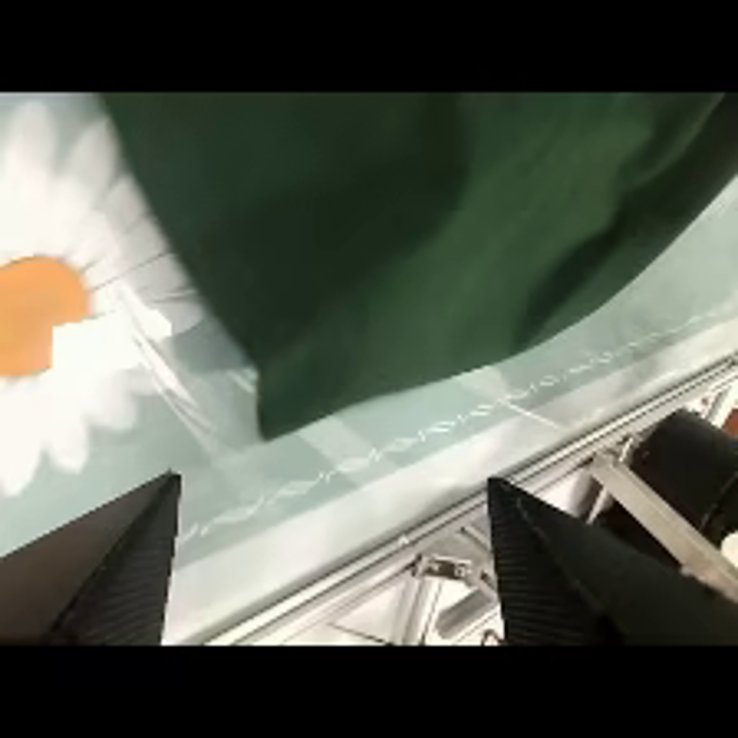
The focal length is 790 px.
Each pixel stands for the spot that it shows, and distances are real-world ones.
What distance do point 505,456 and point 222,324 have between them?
28.2 cm

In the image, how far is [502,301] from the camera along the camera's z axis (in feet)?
1.33

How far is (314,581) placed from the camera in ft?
1.39

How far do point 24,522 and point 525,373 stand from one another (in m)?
0.30

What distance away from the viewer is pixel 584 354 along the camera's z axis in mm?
517

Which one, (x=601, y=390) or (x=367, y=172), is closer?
(x=367, y=172)

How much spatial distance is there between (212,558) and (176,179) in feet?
0.59

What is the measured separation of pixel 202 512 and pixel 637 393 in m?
0.41

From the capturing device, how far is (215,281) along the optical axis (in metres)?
0.27

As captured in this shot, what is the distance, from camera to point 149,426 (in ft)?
0.93

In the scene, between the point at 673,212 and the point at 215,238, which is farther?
the point at 673,212

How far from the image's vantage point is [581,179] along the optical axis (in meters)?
0.40

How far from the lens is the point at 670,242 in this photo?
498 millimetres

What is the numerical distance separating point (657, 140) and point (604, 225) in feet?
0.18

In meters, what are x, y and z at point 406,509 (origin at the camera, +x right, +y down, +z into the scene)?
(0.036, 0.073, 0.455)

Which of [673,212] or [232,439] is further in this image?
[673,212]

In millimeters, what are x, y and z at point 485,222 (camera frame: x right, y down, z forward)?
(65, -73, 361)

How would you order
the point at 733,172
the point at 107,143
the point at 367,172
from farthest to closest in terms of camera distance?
the point at 733,172 > the point at 367,172 > the point at 107,143

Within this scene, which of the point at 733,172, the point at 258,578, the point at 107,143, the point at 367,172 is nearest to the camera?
the point at 107,143

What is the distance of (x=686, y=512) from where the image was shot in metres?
0.60

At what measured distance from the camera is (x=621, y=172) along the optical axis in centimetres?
42.7

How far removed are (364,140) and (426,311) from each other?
3.98 inches

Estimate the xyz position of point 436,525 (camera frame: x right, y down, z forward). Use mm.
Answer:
(56, 88, 482)
